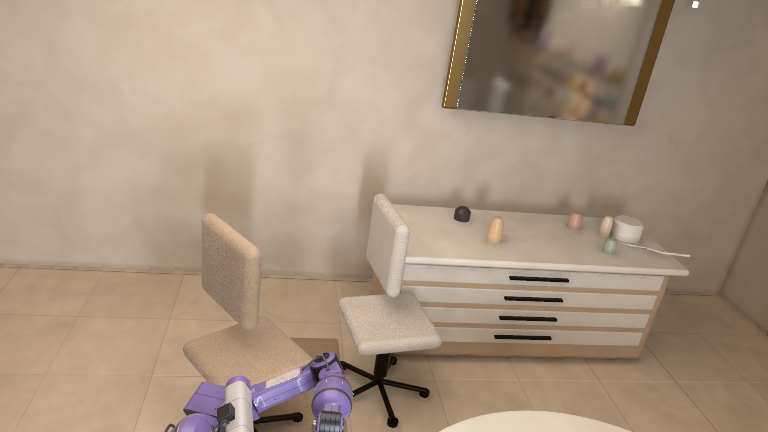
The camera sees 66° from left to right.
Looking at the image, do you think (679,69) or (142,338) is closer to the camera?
(142,338)

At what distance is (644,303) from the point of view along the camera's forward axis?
419.0cm

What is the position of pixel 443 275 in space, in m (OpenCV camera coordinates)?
(0.388, 0.388, 3.858)

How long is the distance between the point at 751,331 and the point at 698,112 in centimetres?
194.0

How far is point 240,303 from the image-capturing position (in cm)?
296.8

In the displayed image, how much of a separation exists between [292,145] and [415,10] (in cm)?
131.1

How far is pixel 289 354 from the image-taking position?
3.112m

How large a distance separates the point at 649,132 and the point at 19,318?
4.845 m

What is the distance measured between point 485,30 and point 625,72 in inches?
44.58

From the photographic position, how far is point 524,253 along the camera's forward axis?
3.961 metres

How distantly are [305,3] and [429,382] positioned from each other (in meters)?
2.672

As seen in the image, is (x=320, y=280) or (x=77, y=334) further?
(x=320, y=280)

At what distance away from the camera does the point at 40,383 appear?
3.463 meters

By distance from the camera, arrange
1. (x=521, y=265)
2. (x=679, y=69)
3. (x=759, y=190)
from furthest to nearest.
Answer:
(x=759, y=190) > (x=679, y=69) > (x=521, y=265)

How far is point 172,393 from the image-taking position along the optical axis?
11.573 ft

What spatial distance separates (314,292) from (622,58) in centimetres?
291.2

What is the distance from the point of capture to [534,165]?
475.6 cm

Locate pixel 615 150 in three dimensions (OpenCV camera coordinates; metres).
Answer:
(1.877, -0.531, 4.795)

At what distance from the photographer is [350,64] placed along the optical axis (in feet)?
13.814

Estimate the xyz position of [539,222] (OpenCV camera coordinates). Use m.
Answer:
(1.175, 0.049, 4.467)

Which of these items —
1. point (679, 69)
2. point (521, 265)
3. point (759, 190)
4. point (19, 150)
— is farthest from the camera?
point (759, 190)

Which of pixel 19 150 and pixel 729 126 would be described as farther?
pixel 729 126

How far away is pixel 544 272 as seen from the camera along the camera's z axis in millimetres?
3956
